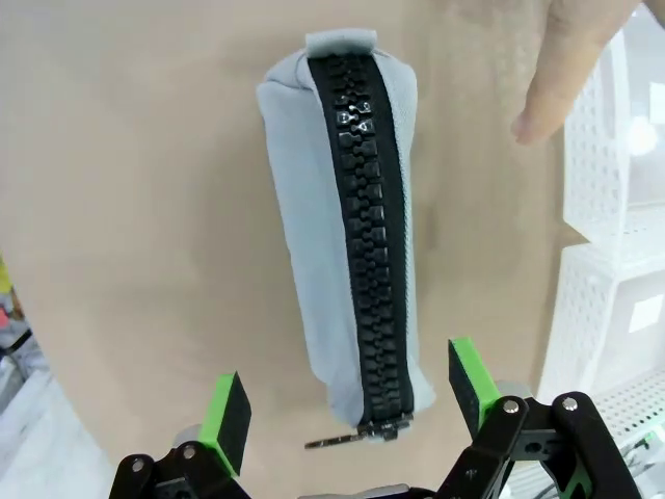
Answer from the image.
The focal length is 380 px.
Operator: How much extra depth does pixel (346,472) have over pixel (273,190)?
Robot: 0.104 metres
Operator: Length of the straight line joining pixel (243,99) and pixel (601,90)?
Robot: 0.210 metres
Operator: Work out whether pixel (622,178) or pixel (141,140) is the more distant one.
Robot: Pixel (141,140)
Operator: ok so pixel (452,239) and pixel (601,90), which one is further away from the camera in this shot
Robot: Pixel (452,239)
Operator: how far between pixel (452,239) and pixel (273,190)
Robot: 0.121 metres
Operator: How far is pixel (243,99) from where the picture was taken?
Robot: 0.203 metres
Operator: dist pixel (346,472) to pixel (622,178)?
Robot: 0.338 metres
